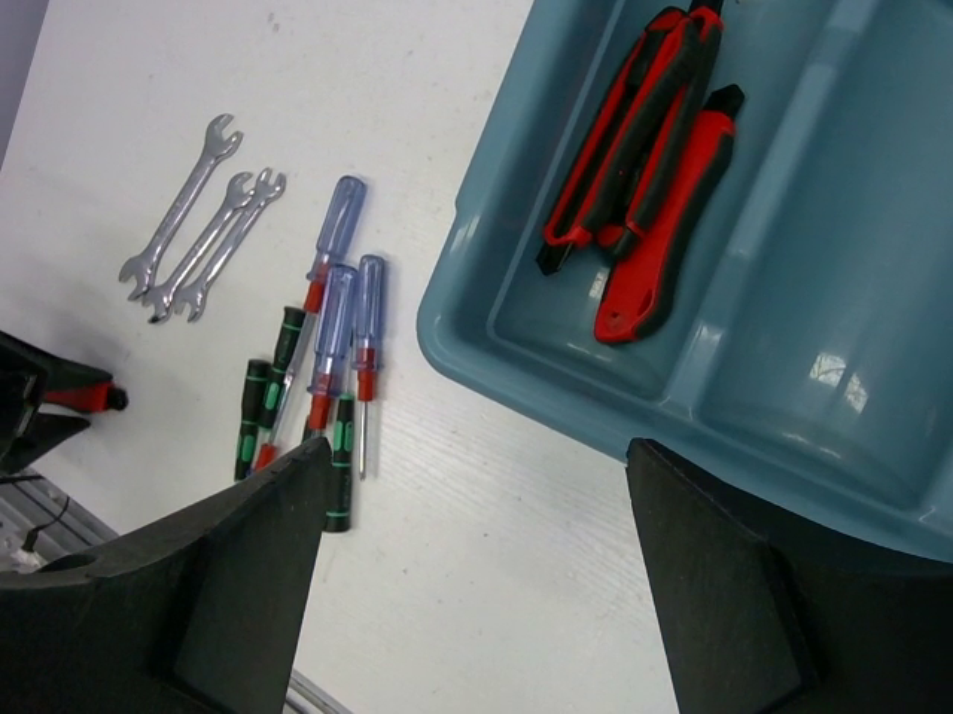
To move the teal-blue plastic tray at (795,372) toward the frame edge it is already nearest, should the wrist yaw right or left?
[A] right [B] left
B
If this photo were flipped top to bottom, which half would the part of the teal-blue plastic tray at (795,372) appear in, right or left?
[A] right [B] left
A
